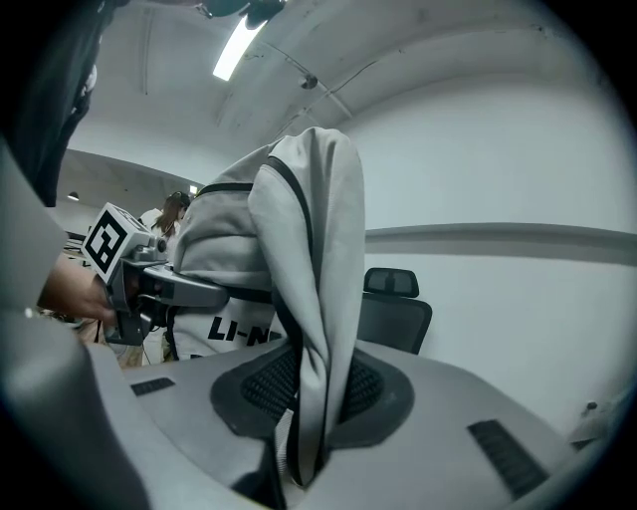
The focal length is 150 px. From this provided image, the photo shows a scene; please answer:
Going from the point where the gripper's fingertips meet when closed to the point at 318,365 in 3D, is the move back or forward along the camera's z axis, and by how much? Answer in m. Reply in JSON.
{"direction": "back", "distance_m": 0.033}

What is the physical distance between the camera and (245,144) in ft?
6.845

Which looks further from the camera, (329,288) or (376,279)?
(376,279)

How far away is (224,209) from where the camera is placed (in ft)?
0.482

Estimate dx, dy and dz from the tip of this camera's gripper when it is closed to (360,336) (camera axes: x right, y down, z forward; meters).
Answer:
(0.259, 0.435, 0.729)

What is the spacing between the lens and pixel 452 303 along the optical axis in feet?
2.360

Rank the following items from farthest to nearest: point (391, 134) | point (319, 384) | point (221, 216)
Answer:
point (391, 134), point (221, 216), point (319, 384)

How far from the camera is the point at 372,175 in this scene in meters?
1.153

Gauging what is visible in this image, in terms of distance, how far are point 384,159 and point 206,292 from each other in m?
1.446

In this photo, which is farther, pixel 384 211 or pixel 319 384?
pixel 384 211

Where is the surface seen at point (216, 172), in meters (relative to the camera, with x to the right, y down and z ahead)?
(-1.562, -1.264, 1.853)

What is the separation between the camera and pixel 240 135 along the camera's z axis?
78.32 inches

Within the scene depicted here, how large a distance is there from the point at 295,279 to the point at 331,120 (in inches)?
92.89

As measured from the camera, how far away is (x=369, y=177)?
1171mm

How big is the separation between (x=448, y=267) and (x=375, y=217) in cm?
60.5

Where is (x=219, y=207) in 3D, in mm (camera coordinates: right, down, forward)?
(-112, -54, 147)

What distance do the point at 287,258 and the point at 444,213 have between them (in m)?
1.016

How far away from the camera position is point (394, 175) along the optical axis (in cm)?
100.6

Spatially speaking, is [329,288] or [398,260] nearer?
[329,288]

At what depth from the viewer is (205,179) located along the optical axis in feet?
5.753

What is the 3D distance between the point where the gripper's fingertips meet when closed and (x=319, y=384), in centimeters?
4.2

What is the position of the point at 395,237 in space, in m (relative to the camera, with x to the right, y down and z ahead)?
(0.586, -0.141, 1.079)

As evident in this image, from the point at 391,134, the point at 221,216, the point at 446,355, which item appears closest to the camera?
the point at 221,216

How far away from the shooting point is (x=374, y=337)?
0.810 m

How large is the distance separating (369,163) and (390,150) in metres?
0.216

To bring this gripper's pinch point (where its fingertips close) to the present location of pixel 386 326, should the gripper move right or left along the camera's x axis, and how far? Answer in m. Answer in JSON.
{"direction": "right", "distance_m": 0.411}

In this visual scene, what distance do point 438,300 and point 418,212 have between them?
572mm
